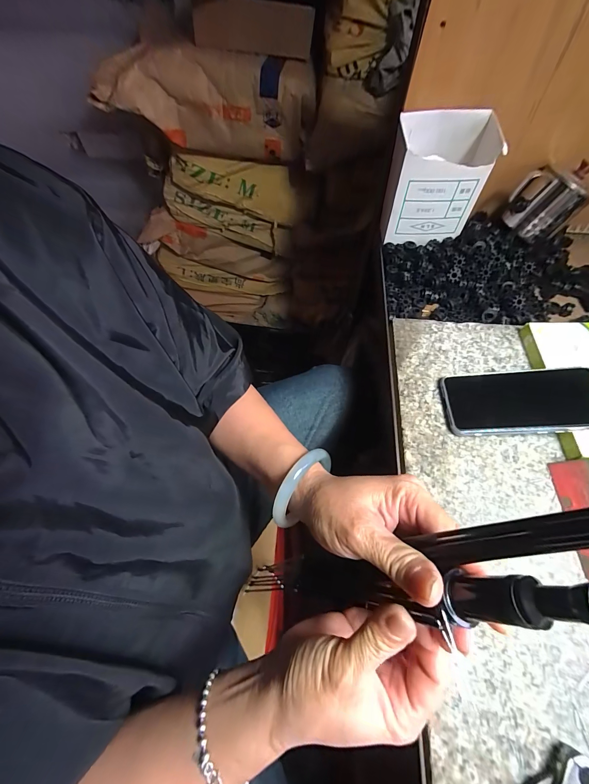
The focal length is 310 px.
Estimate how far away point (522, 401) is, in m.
0.341
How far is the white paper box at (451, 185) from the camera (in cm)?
45.5
